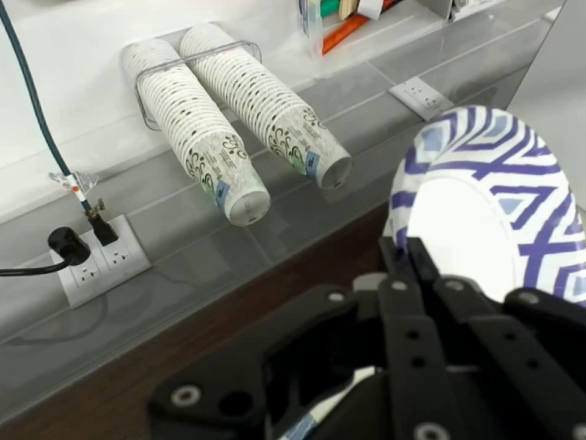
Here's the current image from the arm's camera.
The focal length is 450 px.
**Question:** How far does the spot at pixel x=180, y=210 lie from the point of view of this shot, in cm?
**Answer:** About 72.5 centimeters.

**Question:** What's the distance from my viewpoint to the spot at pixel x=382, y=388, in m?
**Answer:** About 0.084 meters.

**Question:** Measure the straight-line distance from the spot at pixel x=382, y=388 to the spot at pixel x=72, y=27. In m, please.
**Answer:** About 0.775 meters.

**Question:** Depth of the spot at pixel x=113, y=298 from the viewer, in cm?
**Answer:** About 63.5 centimeters.

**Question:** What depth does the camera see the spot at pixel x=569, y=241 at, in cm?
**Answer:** About 20.9 centimeters.

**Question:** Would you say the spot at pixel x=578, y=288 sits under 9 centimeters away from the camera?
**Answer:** Nope.

